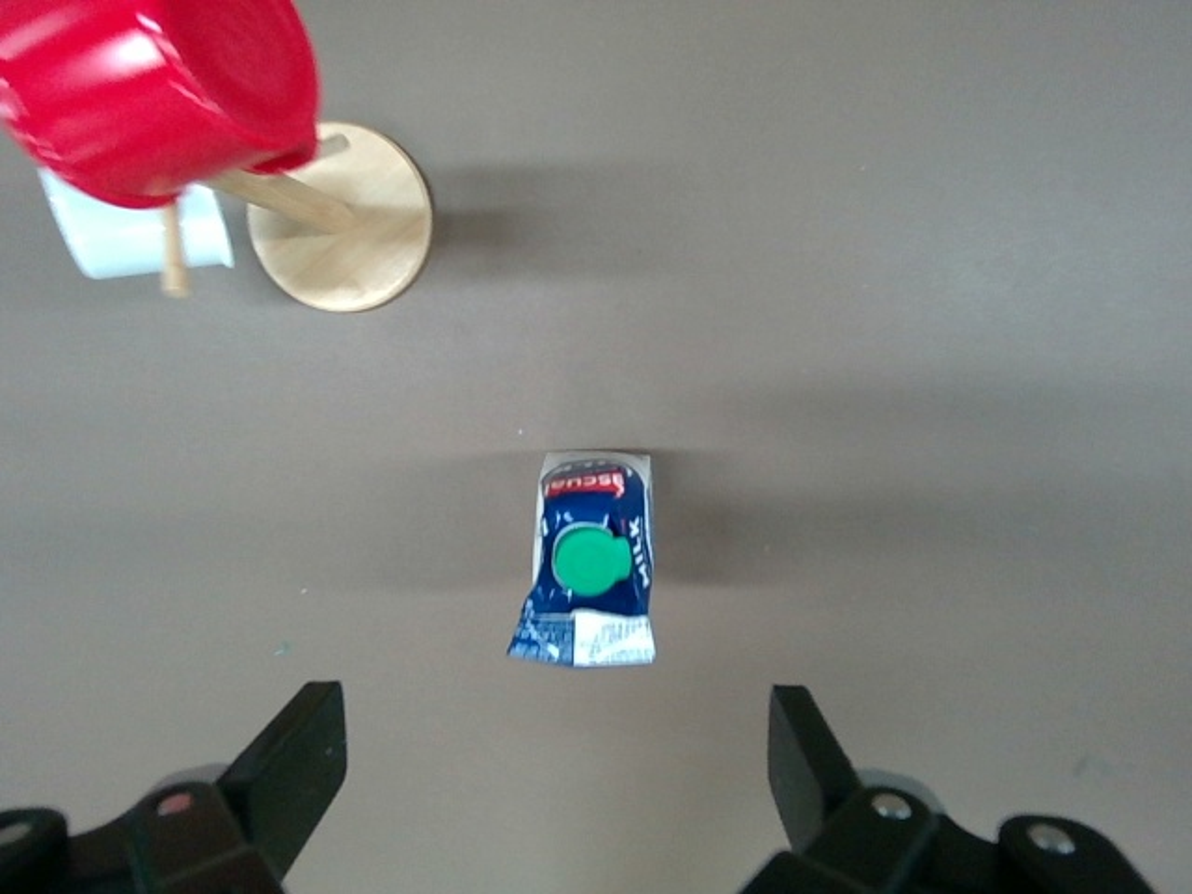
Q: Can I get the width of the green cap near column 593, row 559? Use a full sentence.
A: The estimated width of the green cap near column 593, row 559 is 3.6 centimeters.
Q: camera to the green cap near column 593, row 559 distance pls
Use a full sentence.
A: Seen from the camera, the green cap near column 593, row 559 lies at a depth of 33.4 centimeters.
